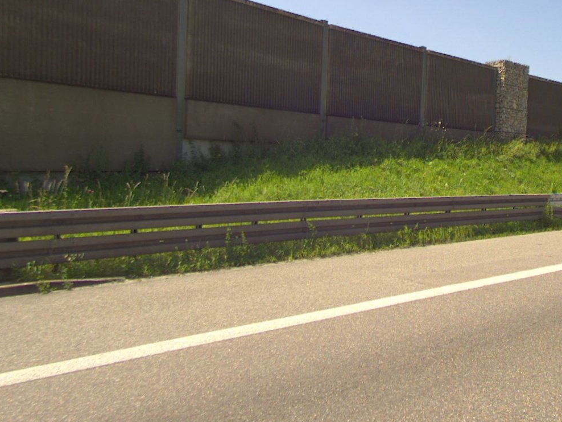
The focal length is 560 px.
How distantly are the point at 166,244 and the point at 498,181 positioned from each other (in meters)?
14.1

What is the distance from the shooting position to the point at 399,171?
16.7 m

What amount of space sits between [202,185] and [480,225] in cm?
634

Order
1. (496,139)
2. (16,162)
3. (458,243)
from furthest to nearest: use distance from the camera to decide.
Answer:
1. (496,139)
2. (16,162)
3. (458,243)

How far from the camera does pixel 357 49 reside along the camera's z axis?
1800cm

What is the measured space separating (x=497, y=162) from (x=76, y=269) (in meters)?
16.4

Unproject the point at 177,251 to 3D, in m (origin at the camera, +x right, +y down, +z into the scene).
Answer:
(-1.49, 0.56, 8.61)

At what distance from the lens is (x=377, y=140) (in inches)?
692

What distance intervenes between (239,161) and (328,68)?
4694 mm

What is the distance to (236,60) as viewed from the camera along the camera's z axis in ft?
49.6

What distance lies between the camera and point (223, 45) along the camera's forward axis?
48.5 feet

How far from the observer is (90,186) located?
12307 millimetres

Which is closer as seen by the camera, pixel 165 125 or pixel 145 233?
pixel 145 233

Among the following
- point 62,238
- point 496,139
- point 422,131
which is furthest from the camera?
point 496,139

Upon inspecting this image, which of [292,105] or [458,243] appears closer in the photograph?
[458,243]

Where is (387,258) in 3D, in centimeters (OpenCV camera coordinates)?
(177, 75, 925)

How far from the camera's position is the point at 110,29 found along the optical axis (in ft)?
41.7

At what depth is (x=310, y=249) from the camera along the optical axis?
9.65 metres

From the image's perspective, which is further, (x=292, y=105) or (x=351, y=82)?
(x=351, y=82)

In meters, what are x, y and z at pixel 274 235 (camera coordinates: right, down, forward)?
(-0.09, 0.39, 9.51)

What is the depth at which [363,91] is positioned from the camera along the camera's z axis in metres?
18.4

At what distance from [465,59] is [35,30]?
15927 mm

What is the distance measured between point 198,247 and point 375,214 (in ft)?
13.1
